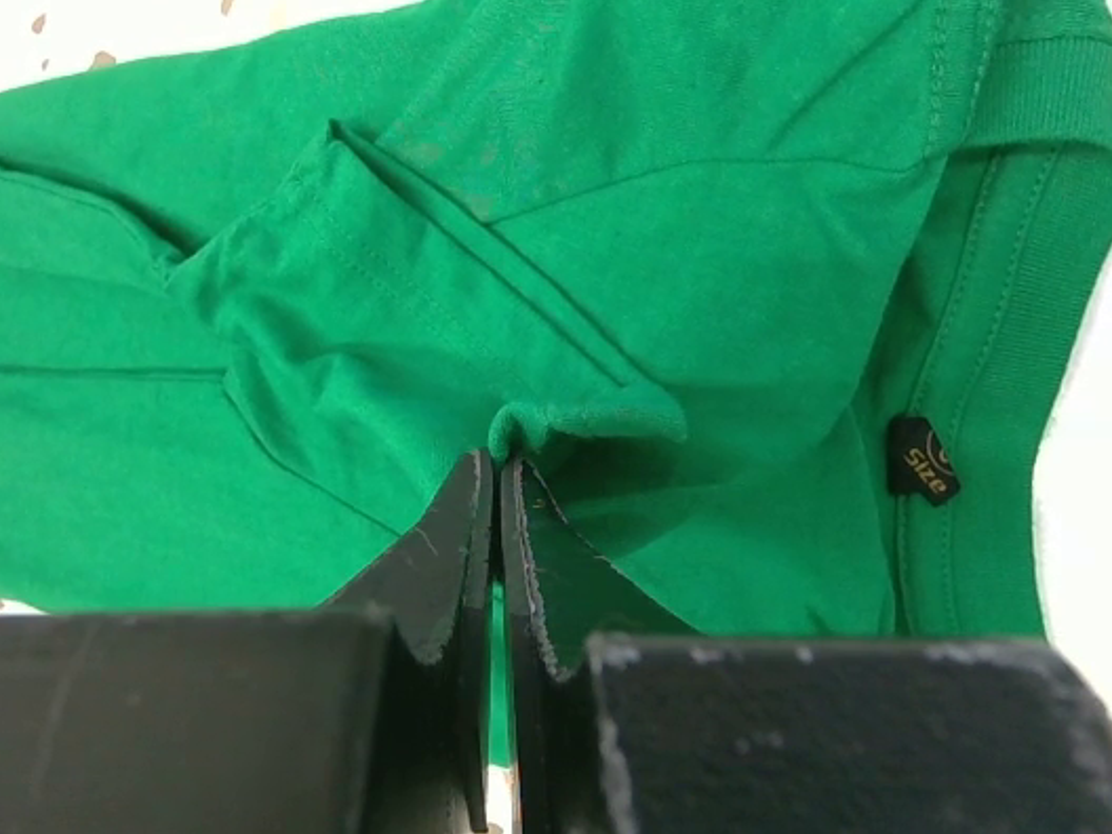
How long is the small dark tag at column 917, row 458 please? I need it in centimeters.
1.7 cm
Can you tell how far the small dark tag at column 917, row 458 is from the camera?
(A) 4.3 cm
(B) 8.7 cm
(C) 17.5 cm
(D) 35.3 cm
(C)
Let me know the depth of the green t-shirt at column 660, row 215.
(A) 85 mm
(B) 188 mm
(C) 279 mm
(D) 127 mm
(B)
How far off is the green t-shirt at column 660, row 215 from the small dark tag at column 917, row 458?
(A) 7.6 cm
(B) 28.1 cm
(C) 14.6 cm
(A)
